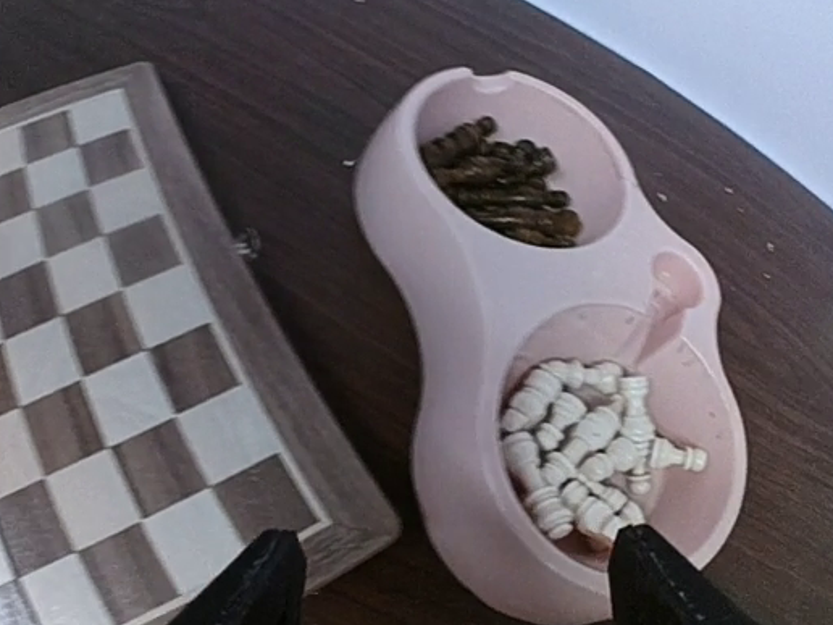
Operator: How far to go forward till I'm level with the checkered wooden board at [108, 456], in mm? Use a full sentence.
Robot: Along the tool axis, the checkered wooden board at [108, 456] sits beyond the tool tip by 64 mm.
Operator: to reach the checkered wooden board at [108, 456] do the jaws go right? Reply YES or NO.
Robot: NO
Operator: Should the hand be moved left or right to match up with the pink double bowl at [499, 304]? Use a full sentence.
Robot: The side of the gripper that the pink double bowl at [499, 304] is on is the right.
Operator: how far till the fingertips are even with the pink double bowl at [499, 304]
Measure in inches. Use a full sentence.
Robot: The pink double bowl at [499, 304] lies ahead of the gripper tips, along the gripper axis, by 5.4 in.
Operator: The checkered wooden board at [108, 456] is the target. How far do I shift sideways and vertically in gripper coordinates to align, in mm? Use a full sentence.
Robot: The alignment correction needed for the checkered wooden board at [108, 456] in the end effector's frame is 129 mm left and 46 mm down.
